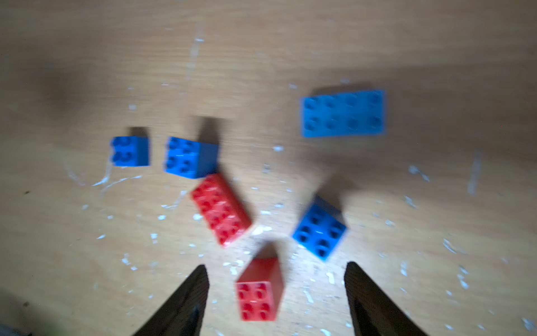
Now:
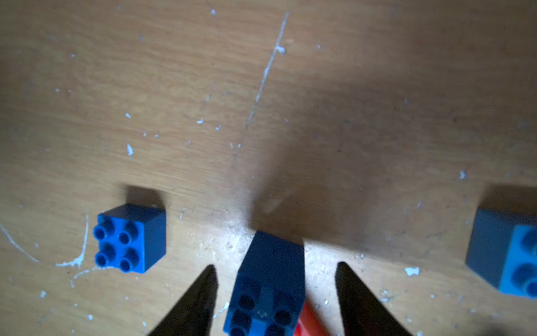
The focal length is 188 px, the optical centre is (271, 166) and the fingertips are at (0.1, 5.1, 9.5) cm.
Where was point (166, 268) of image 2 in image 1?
[150, 175]
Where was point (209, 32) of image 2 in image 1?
[167, 38]
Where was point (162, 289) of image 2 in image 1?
[148, 189]
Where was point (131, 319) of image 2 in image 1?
[132, 213]
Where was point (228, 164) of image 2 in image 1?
[178, 104]
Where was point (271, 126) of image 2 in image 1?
[198, 80]
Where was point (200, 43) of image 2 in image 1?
[163, 45]
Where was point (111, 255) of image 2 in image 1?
[119, 156]
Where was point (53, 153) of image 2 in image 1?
[95, 116]
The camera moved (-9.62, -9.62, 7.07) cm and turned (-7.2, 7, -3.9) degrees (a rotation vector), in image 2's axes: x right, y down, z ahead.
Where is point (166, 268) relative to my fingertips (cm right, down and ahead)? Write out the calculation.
In image 1: (150, 175)
Lens distortion: small
Corrected for the turn = (150, 175) rotated by (7.2, -7, 3.9) degrees = (114, 141)
Parallax in y = 141 - 268 = -127 px
Pixels from centre = 141 - 166 = -25 px
Depth = (focal length · move down - pixels from centre · move ahead) / parallax = (188 · (-9.62) - (-25) · 7.07) / (-127) = (-1808.56 - (-176.75)) / (-127) = -1631.81 / (-127) = 12.8 cm
Right of the camera ≈ -7.2 cm
Down from the camera ≈ 6.5 cm
From the fingertips = (right, down, depth) - fingertips = (-7.2, 6.5, 12.8) - (0.1, 5.1, 9.5) = (-7.3, 1.4, 3.3) cm
Would the fingertips close on that exact spot? no
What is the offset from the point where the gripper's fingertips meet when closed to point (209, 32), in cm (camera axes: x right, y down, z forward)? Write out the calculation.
In image 1: (167, 38)
Lens distortion: small
Corrected for the turn = (167, 38) rotated by (7.2, -7, 3.9) degrees = (132, -23)
Parallax in x = 132 - 209 = -77 px
Pixels from centre = 132 - 271 = -139 px
Depth = (focal length · move right - pixels from centre · move ahead) / parallax = (188 · (-9.62) - (-139) · 7.07) / (-77) = (-1808.56 - (-982.73)) / (-77) = -825.83 / (-77) = 10.7 cm
Right of the camera ≈ -3.6 cm
Down from the camera ≈ -7.1 cm
From the fingertips = (right, down, depth) - fingertips = (-3.6, -7.1, 10.7) - (0.1, 5.1, 9.5) = (-3.7, -12.2, 1.2) cm
Would the fingertips close on that exact spot? no
